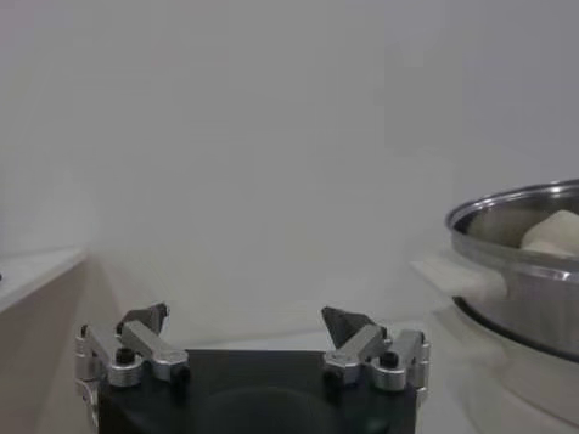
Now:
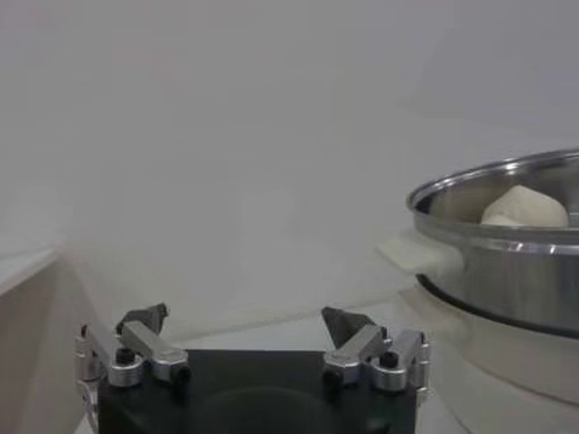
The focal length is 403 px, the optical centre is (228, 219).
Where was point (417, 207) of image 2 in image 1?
[456, 227]
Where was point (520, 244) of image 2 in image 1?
[565, 274]
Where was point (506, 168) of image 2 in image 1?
[550, 191]
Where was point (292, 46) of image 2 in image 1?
[330, 58]
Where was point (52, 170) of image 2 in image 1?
[87, 171]
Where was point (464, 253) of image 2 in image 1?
[505, 278]
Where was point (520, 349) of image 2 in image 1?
[563, 382]
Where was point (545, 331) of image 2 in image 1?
out of view
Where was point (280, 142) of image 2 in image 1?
[313, 153]
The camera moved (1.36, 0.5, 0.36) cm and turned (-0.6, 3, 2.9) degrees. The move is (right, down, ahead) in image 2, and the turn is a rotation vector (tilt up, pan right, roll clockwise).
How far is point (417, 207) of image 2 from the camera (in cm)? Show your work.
Same point in image 1: (456, 227)
Lens distortion: small
With the camera's turn undone = (456, 227) rotated by (0.6, -3, -2.9) degrees = (429, 212)
Parallax in x = 429 - 417 = 12 px
Pixels from centre = 429 - 228 = 201 px
Depth = (focal length · move right - pixels from centre · move ahead) / parallax = (403 · 1.36 - 201 · 0.36) / 12 = (548.08 - 72.36) / 12 = 475.72 / 12 = 39.6 cm
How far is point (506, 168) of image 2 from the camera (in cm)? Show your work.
Same point in image 1: (550, 191)
Lens distortion: small
With the camera's turn undone = (550, 191) rotated by (0.6, -3, -2.9) degrees = (515, 173)
Parallax in x = 515 - 506 = 9 px, too small to triangulate
Depth by eye ≈ 45.1 cm
